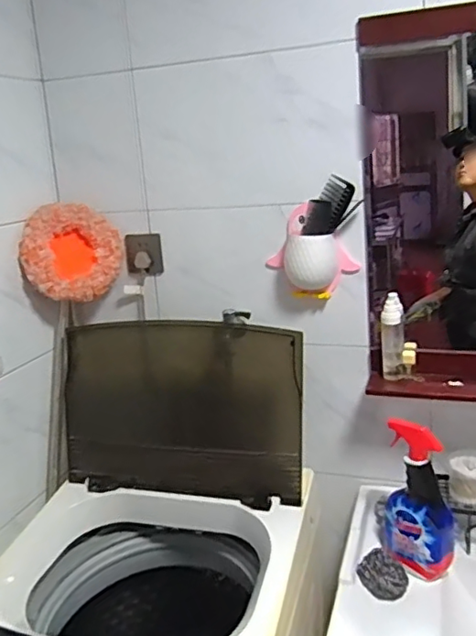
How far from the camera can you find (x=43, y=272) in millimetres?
1206

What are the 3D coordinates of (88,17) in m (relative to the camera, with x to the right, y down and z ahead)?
(-0.321, -0.644, 1.167)

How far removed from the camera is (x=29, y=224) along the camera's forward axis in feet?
3.994

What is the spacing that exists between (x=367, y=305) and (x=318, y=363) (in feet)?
0.576

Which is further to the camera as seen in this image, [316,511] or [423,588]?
[316,511]

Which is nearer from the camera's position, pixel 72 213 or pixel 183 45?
pixel 183 45

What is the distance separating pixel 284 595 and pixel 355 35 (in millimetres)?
993

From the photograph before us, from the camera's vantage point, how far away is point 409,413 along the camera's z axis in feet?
3.954

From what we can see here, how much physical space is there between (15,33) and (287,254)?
758 millimetres

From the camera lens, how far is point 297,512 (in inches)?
43.23

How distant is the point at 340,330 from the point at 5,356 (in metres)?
0.693

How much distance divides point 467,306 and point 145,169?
1337 mm

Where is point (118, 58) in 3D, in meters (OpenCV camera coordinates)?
(-0.258, -0.563, 1.182)

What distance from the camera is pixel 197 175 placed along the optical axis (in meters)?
1.223

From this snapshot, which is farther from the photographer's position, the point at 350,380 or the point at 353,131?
the point at 350,380

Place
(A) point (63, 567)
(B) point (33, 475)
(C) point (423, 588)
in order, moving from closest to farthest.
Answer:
(C) point (423, 588) → (A) point (63, 567) → (B) point (33, 475)

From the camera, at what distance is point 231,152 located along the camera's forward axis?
3.886 feet

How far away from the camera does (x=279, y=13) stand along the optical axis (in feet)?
3.494

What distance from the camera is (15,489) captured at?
124.7 cm

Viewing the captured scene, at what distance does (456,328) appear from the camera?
2.091 meters

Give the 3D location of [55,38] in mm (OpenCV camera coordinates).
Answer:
(-402, -618, 1206)

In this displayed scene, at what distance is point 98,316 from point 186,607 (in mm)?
707

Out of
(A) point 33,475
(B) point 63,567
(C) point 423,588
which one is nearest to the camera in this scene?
(C) point 423,588
